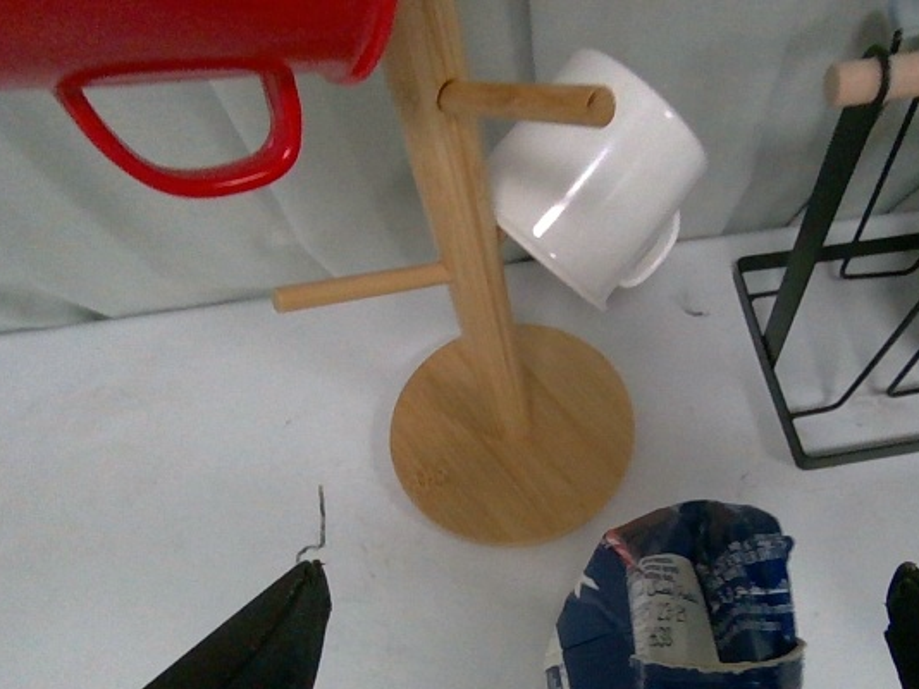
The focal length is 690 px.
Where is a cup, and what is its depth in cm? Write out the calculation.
Location: (587, 197)
Endpoints: (534, 257), (665, 102)
Apparent size = sqrt((665 - 534)**2 + (257 - 102)**2) = 203 px
Physical size ~ 6.6 cm
Depth = focal length * physical size / apparent size = 690 * 6.6 / 203 = 22.4 cm
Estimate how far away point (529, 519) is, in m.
0.330
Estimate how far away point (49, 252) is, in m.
0.338
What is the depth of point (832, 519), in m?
0.331
